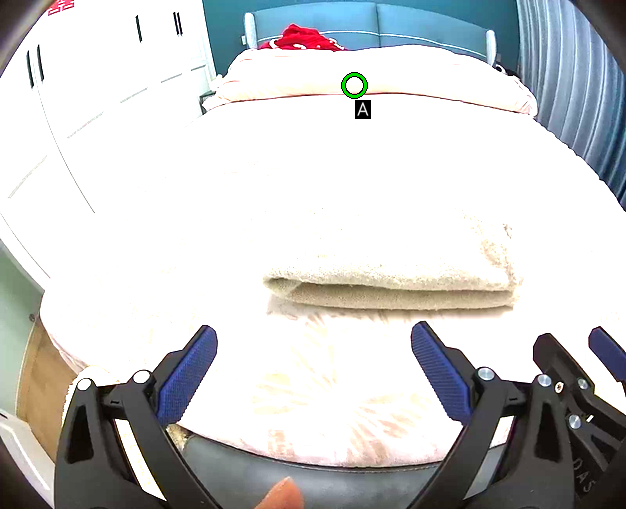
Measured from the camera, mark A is 797 millimeters away.
